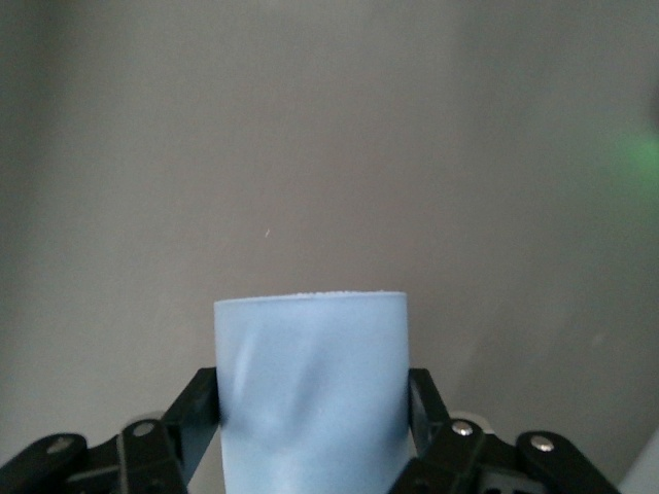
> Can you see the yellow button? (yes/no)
no
